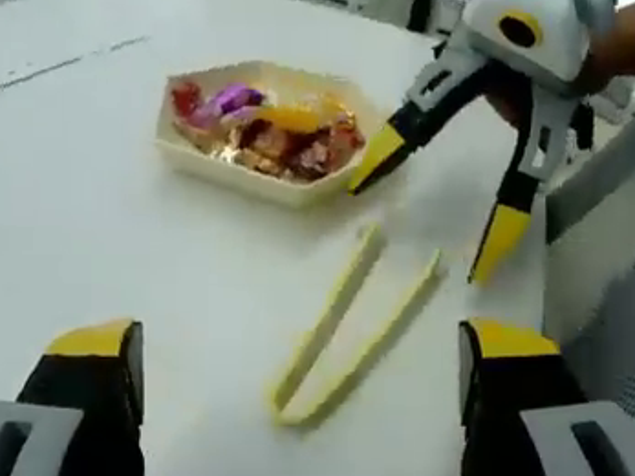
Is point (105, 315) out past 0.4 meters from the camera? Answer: nope
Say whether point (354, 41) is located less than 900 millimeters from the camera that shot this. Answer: yep
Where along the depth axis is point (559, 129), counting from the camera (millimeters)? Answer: 196
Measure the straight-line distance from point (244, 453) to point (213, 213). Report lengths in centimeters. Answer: 15.9
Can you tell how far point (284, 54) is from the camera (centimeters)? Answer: 50.7
